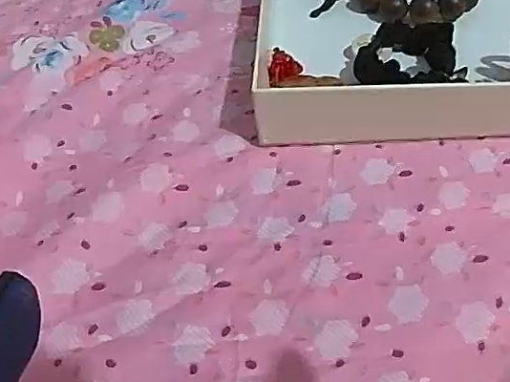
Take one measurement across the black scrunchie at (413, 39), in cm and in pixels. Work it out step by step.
Physical span: about 5.7 cm
Edge pixels: (356, 53), (454, 51)
Span in the image = sqrt((454 - 356)^2 + (53 - 51)^2) = 98 px
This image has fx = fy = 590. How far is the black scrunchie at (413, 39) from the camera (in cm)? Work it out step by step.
Depth = focal length * physical span / span in the image = 590 * 5.7 / 98 = 34.3 cm
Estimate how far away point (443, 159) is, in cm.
27.9
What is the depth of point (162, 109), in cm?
32.5
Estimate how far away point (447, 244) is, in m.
0.236
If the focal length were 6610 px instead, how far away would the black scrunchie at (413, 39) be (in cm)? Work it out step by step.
Depth = focal length * physical span / span in the image = 6610 * 5.7 / 98 = 384.5 cm
